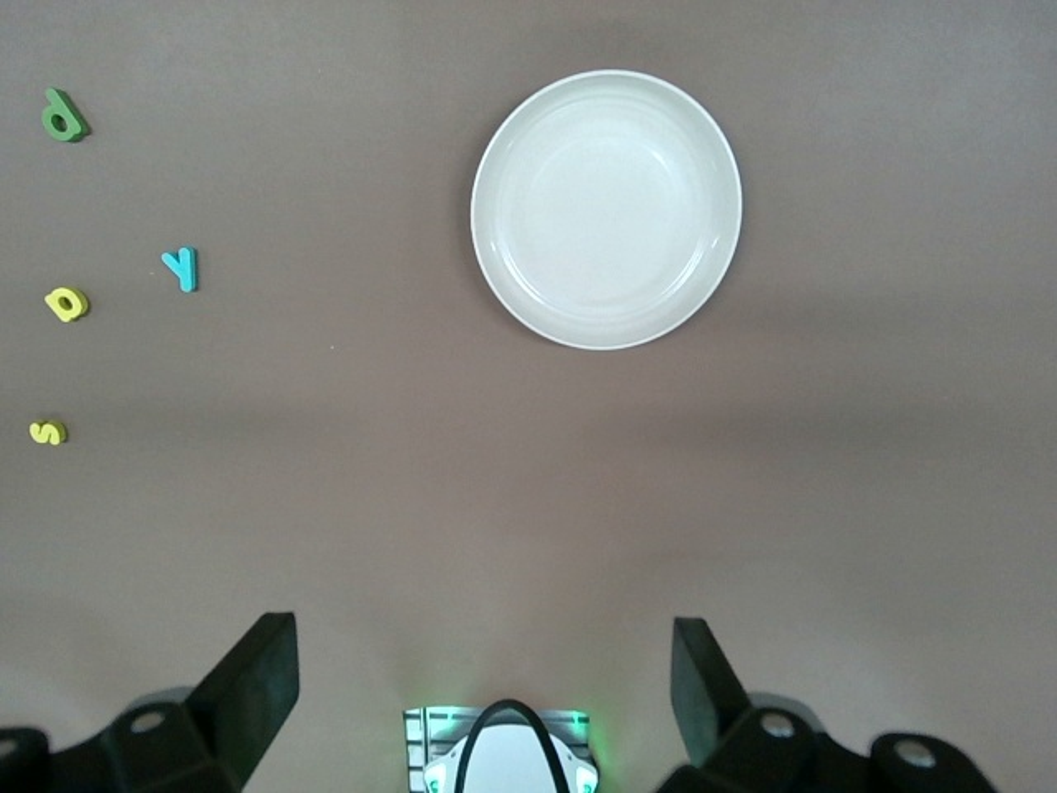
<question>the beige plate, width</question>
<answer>approx. 7.7in</answer>
